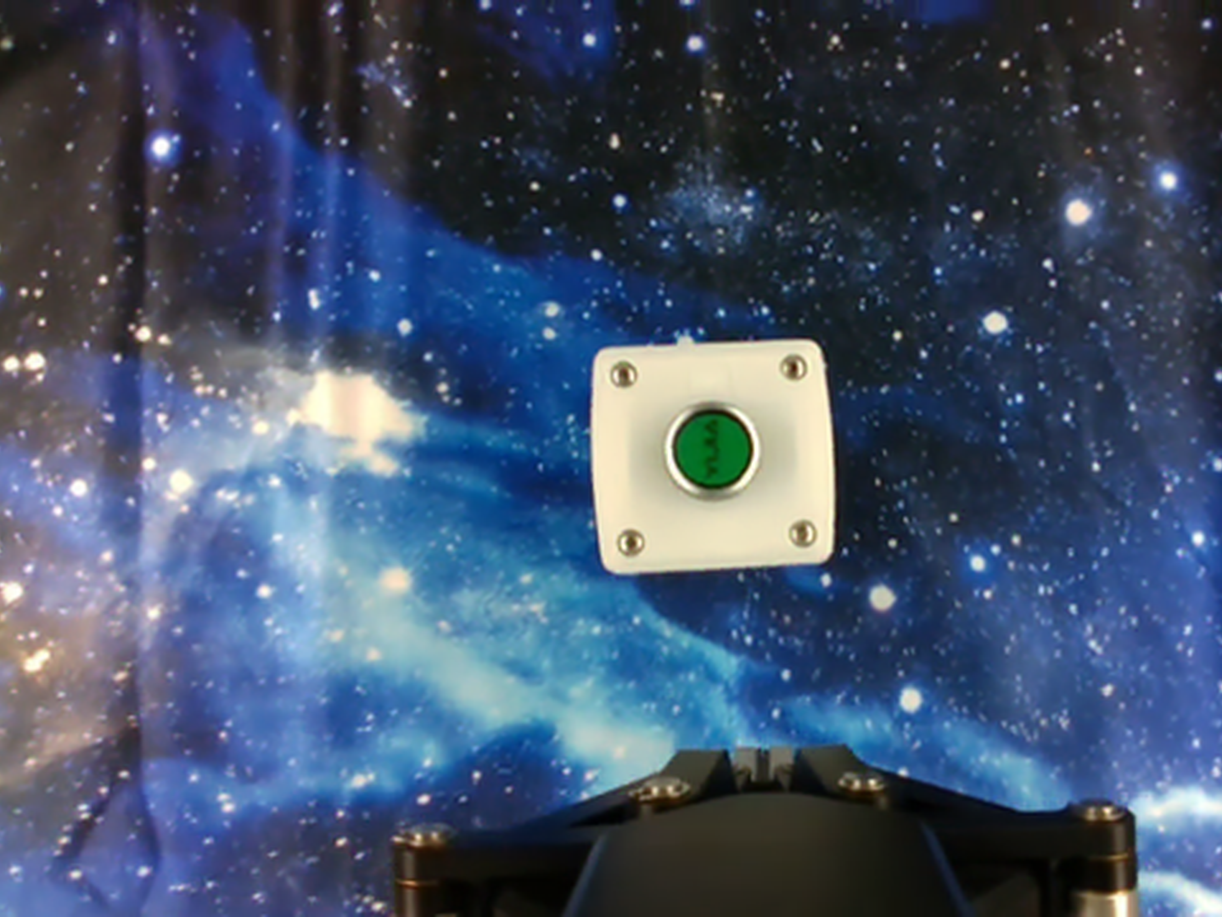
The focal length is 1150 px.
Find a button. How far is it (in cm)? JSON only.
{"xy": [714, 449], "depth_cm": 34.0}
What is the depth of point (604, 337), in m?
0.42
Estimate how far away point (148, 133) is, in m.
0.42
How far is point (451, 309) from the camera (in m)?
0.42
